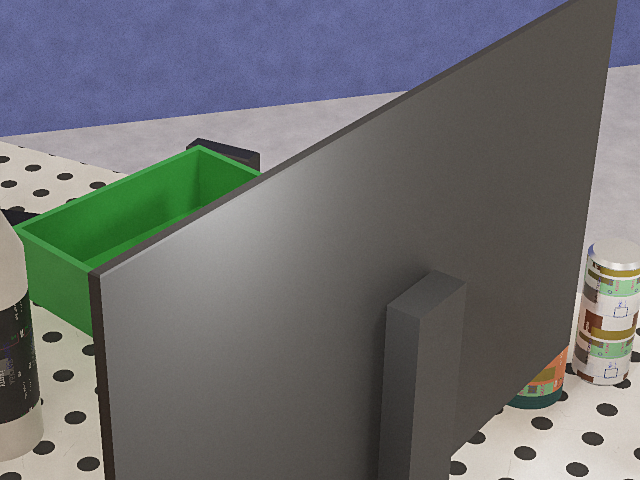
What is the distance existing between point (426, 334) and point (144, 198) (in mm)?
661

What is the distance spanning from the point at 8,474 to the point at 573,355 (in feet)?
1.72

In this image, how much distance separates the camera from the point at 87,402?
1190 millimetres

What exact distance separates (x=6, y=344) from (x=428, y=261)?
0.39 metres

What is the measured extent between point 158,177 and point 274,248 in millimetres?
748

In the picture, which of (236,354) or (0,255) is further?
(0,255)

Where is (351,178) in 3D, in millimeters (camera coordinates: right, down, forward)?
(18, -35, 746)

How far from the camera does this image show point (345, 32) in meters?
3.89

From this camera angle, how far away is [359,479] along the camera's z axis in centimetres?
88.1

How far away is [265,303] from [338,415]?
141mm

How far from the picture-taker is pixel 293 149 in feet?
12.10

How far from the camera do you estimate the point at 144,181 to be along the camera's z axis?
1419 millimetres

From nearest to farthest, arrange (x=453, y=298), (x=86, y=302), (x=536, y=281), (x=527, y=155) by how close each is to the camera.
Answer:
(x=453, y=298) → (x=527, y=155) → (x=536, y=281) → (x=86, y=302)

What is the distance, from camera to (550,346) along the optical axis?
43.00 inches

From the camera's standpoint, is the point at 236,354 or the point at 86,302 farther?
the point at 86,302

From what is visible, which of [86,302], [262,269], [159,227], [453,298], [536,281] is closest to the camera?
[262,269]

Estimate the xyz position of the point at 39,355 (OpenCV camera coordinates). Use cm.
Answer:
(-26.7, 11.0, 125.1)

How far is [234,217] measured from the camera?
2.183 ft

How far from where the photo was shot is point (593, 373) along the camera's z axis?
1217mm

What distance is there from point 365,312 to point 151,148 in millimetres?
2924

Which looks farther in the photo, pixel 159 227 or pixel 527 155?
pixel 159 227

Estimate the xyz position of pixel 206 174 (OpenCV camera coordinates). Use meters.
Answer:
(-0.127, -0.074, 1.474)

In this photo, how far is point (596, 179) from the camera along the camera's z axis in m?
3.57
